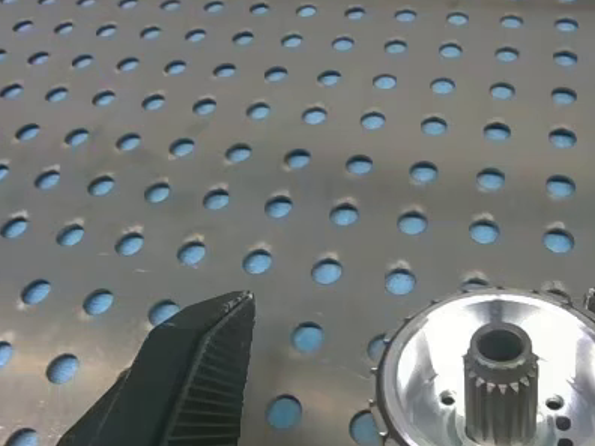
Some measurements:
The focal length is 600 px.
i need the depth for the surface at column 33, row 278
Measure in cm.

14.0 cm

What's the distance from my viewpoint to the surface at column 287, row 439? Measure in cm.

10.7 cm

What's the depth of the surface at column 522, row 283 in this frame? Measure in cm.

12.1 cm

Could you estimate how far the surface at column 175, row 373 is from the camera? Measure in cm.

7.4 cm

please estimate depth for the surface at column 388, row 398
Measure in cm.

8.6 cm

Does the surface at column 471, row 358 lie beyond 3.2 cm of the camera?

yep

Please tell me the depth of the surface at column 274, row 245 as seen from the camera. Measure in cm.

13.6 cm

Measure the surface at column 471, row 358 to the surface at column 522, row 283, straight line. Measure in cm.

5.0 cm

